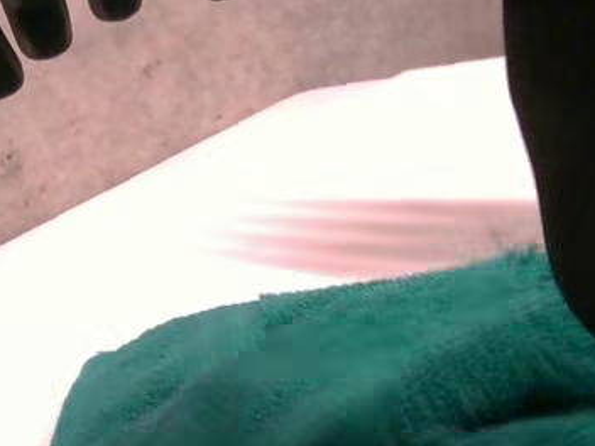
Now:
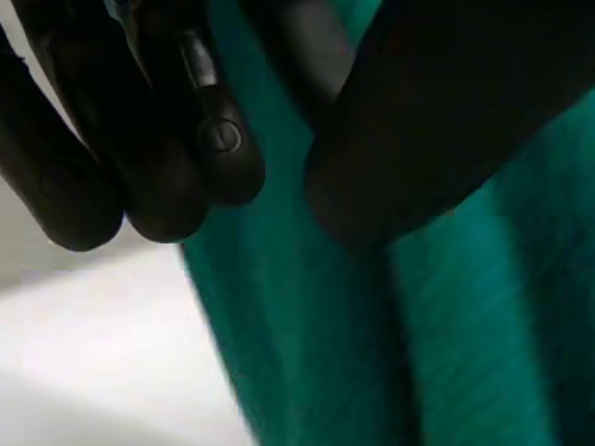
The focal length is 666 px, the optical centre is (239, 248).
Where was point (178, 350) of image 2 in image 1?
[293, 187]
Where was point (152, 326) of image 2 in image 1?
[266, 175]
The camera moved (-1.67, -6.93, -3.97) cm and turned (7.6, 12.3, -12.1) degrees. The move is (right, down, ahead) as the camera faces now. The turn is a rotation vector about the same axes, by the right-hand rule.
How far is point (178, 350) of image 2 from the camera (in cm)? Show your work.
Match in image 1: (293, 187)
Lens distortion: small
With the camera's turn undone = (293, 187) rotated by (-7.6, -12.3, 12.1) degrees = (153, 273)
Shift in y = 273 - 350 = -77 px
Pixels from centre = 273 - 248 = 25 px
Depth = (focal length * move down - pixels from centre * move ahead) / shift = (666 * (-6.93) - 25 * (-3.97)) / (-77) = (-4615.38 - (-99.25)) / (-77) = -4516.13 / (-77) = 58.7 cm
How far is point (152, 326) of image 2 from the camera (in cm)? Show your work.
Match in image 1: (266, 175)
Lens distortion: small
With the camera's turn undone = (266, 175) rotated by (-7.6, -12.3, 12.1) degrees = (128, 255)
Shift in y = 255 - 326 = -71 px
Pixels from centre = 255 - 248 = 7 px
Depth = (focal length * move down - pixels from centre * move ahead) / shift = (666 * (-6.93) - 7 * (-3.97)) / (-71) = (-4615.38 - (-27.79)) / (-71) = -4587.59 / (-71) = 64.6 cm
